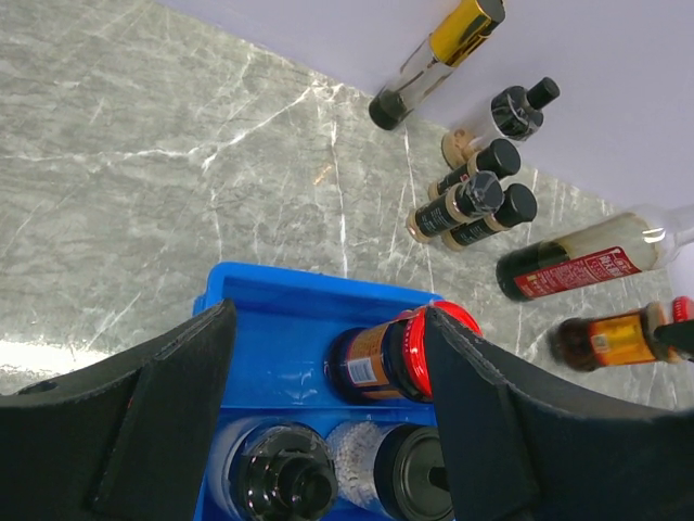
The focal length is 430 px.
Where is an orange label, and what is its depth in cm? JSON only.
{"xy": [618, 341], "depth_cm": 46.8}
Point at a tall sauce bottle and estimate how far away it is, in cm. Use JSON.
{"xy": [640, 239], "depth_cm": 38.4}
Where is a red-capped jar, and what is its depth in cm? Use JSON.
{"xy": [376, 363], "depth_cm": 30.2}
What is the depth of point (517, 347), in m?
0.506
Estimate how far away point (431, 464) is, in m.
0.273
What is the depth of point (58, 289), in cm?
30.3
